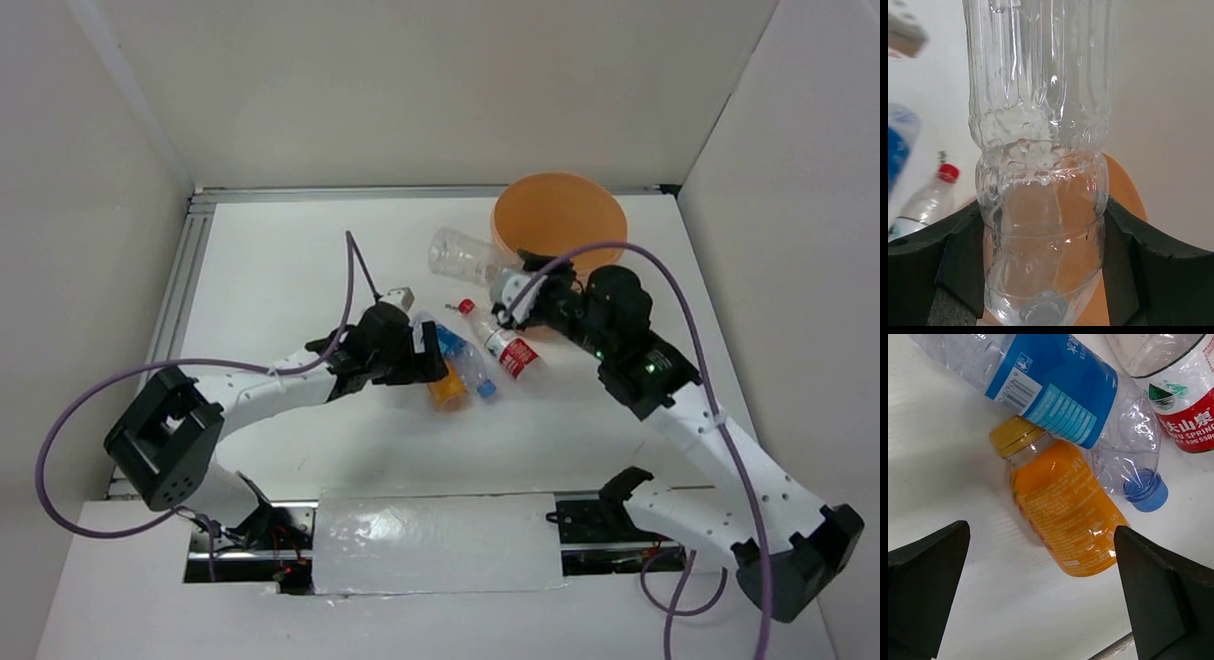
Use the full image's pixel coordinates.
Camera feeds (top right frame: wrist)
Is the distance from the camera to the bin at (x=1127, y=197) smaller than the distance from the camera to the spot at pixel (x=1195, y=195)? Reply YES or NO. YES
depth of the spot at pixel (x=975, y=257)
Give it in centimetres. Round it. Approximately 10 cm.
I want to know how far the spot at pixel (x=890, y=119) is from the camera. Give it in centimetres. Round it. About 35 cm from the camera.
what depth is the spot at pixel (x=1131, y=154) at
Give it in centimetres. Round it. Looks like 62 cm.
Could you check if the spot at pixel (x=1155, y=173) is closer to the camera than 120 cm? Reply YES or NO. YES
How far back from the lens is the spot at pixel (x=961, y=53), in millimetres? I'd estimate 537 mm.
